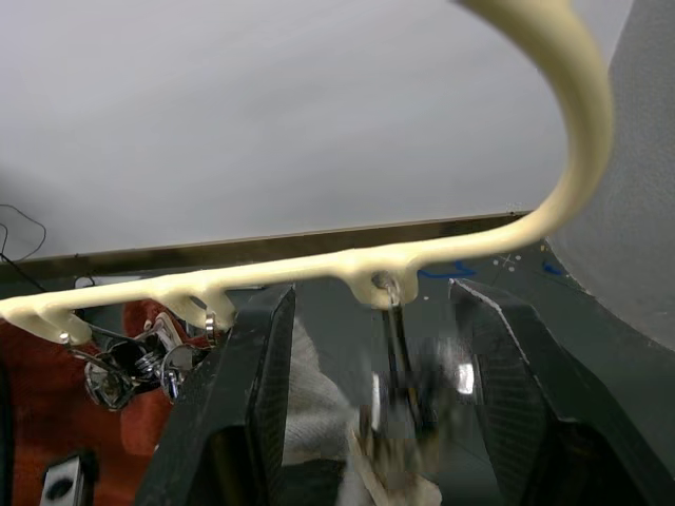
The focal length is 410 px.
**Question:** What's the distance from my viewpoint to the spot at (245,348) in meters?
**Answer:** 0.071

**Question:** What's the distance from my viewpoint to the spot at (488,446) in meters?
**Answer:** 0.085

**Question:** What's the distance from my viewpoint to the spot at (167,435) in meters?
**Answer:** 0.060

